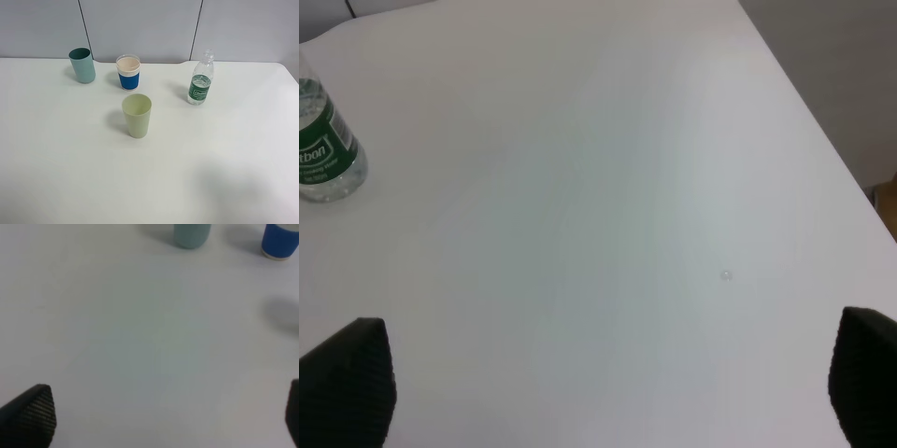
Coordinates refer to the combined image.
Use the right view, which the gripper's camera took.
1. Does the bottle at [322, 154] lie closer than 77cm to the tips of the claw?
Yes.
